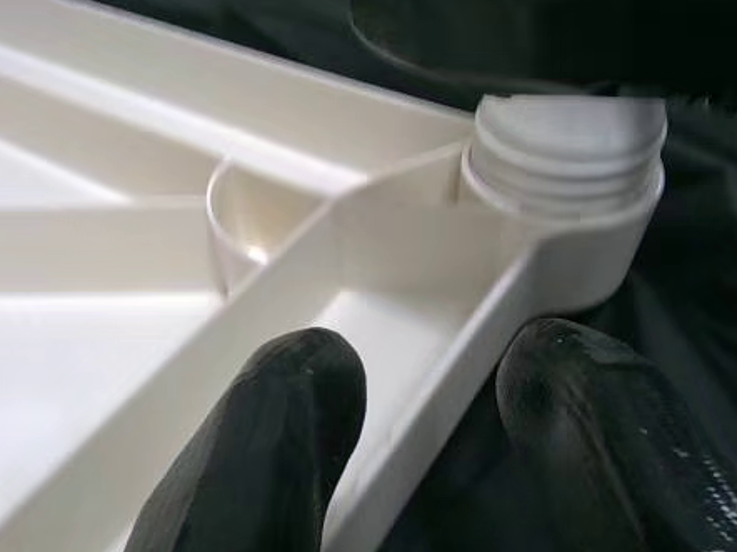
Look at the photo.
farther one between pixel (x=267, y=97) and the corner socket	Pixel (x=267, y=97).
